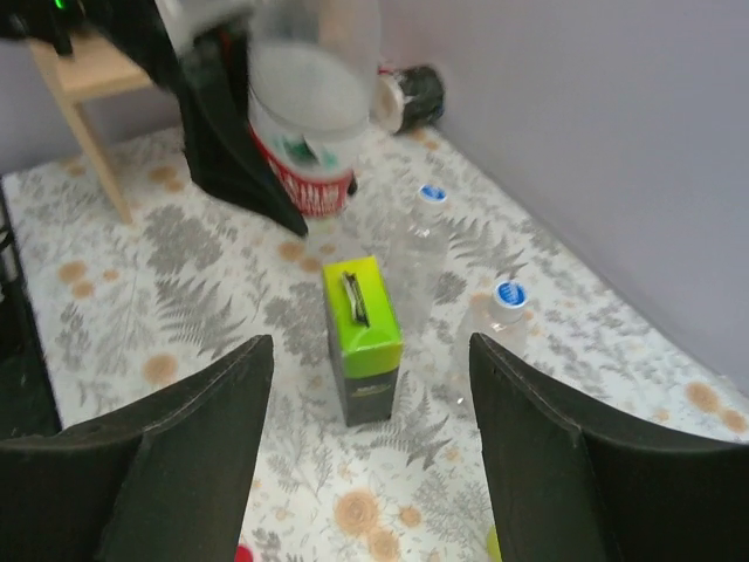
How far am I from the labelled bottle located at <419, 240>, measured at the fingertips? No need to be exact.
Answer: That's about 33 cm.
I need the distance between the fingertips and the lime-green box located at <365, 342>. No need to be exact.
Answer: The fingertips are 24 cm from the lime-green box located at <365, 342>.
